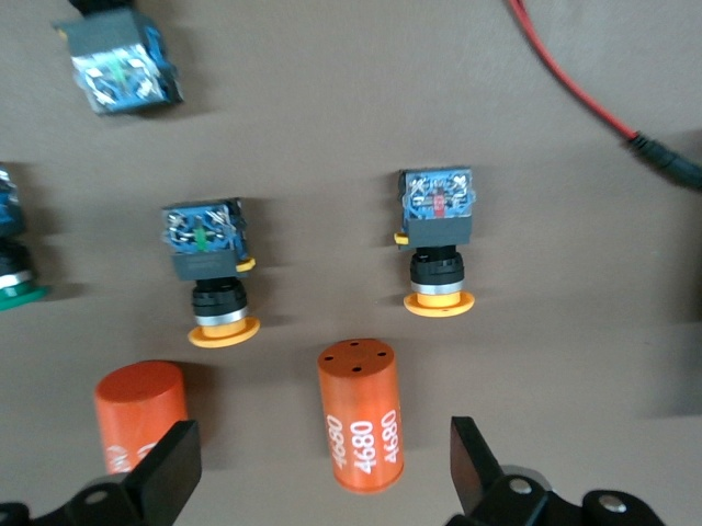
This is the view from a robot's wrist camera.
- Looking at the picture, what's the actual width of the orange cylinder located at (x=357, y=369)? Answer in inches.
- Probably around 1.7 in.
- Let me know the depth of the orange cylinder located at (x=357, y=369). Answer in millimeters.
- Maybe 237 mm.
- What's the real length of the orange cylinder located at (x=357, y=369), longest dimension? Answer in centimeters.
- Maybe 8.9 cm.
